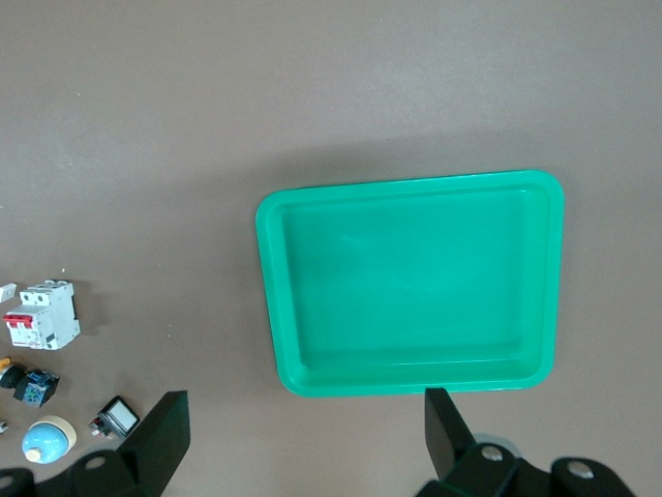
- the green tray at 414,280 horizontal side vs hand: right
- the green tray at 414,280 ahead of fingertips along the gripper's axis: 31.9 cm
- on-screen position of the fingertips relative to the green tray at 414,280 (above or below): below
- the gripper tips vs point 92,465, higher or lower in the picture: higher
